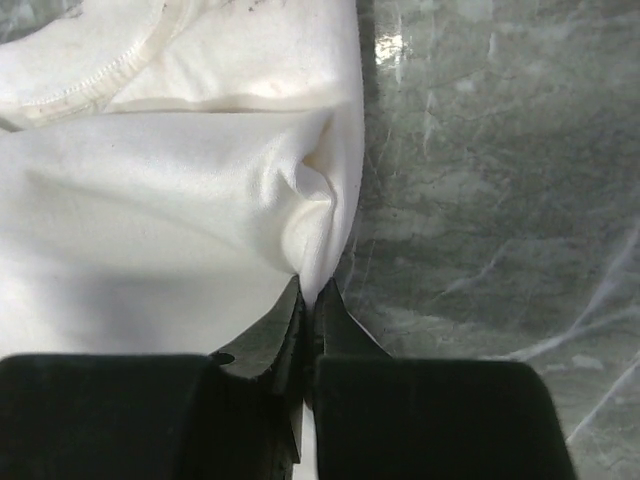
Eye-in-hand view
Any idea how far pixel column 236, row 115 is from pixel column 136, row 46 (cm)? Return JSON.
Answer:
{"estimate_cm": 4.2}
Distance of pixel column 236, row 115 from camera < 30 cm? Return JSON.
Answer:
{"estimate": true}
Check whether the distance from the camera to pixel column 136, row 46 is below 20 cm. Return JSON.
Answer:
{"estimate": true}
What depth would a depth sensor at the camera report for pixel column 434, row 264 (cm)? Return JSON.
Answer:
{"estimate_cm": 13.4}
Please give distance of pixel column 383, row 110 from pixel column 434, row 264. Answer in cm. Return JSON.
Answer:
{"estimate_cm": 5.4}
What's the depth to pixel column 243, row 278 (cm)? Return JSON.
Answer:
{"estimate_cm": 15.5}
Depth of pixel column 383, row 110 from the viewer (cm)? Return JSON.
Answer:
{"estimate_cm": 11.8}
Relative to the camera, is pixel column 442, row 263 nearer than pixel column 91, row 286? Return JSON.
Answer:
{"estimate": true}
